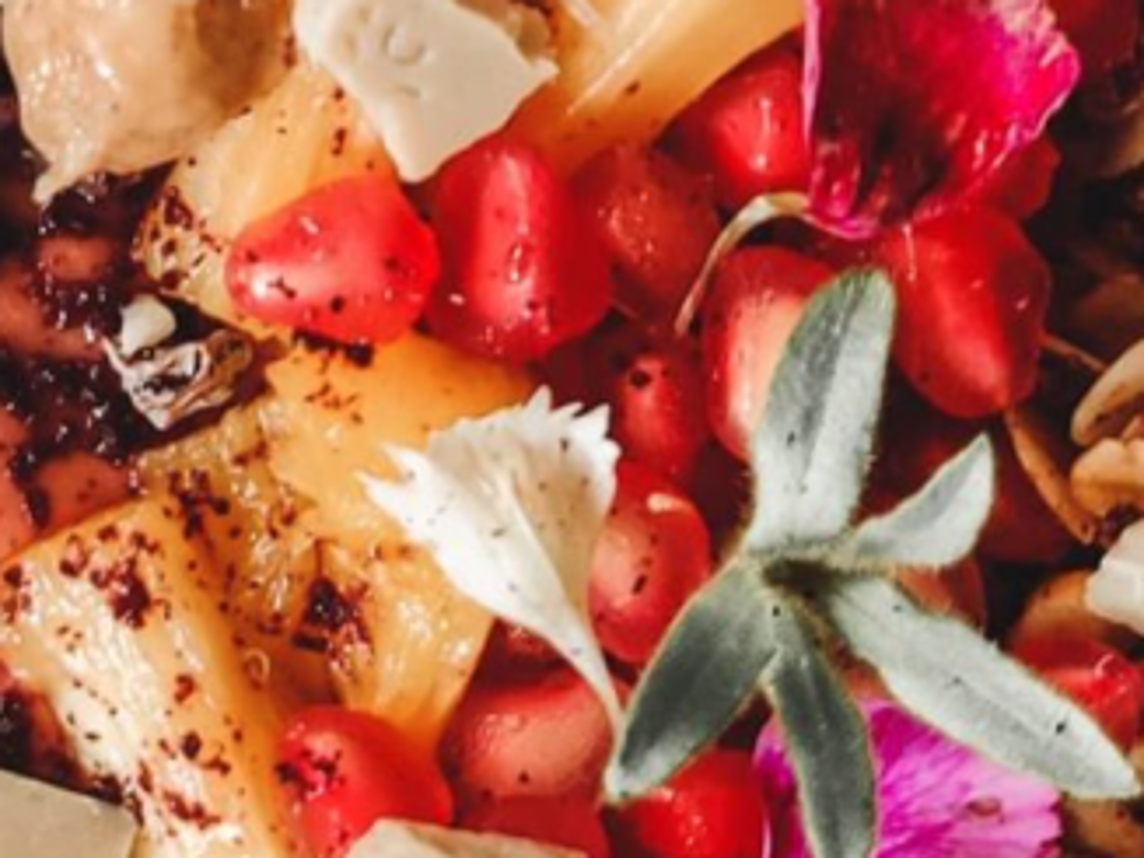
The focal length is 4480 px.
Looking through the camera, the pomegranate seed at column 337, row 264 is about 22.0 centimeters away.
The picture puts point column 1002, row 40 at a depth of 22.5 centimeters.
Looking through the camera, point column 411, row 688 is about 22.7 centimeters away.
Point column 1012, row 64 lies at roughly 22.5 centimeters from the camera.
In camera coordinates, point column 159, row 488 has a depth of 23.5 centimeters.
